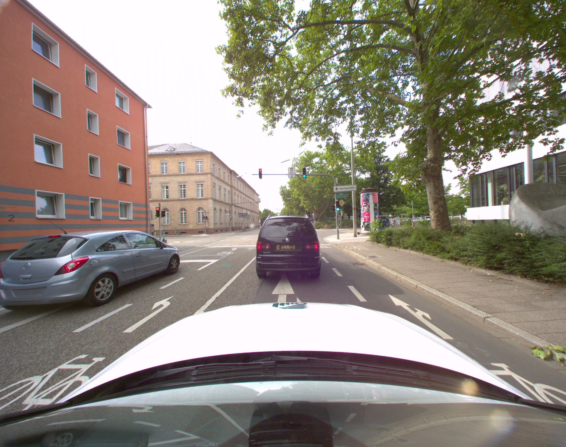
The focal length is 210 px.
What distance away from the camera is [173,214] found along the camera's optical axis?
35.5 metres

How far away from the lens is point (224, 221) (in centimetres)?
4221

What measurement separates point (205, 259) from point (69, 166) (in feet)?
34.5

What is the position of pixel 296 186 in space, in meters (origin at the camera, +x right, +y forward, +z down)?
(1.74, 39.60, -6.67)

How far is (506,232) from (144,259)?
334 inches

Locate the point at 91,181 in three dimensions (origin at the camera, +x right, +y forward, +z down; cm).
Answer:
(-1239, 1344, -257)

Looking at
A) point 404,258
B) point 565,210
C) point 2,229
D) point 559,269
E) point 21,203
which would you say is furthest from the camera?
point 21,203

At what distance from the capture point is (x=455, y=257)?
6295 millimetres

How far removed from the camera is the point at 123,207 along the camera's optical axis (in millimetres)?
16736

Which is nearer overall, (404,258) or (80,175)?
(404,258)

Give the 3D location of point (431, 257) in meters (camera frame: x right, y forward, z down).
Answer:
(4.98, 7.31, 1.21)

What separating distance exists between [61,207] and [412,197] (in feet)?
63.5

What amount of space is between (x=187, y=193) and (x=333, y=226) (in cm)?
2617

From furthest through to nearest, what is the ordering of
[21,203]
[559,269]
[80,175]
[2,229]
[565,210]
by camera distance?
[80,175] > [21,203] > [2,229] > [565,210] > [559,269]

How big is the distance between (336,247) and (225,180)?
3632 cm

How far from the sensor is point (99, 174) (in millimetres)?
14042

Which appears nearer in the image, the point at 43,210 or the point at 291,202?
the point at 43,210

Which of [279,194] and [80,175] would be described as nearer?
[80,175]

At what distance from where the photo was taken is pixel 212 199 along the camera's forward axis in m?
35.7

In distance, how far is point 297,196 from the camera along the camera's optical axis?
185 ft

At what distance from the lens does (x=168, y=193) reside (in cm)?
3551

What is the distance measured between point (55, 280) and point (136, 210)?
643 inches

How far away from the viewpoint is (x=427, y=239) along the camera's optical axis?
7.58 m
